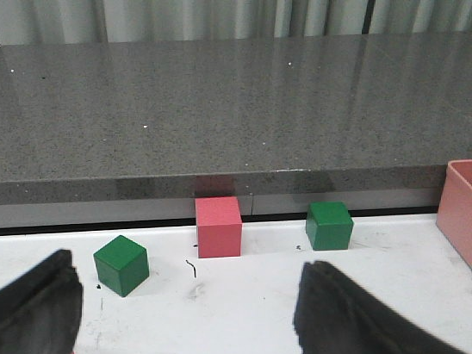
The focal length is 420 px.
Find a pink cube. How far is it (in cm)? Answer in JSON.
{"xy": [218, 213], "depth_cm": 56.8}
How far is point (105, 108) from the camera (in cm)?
76.9
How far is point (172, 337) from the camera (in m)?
0.48
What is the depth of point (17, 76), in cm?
90.6
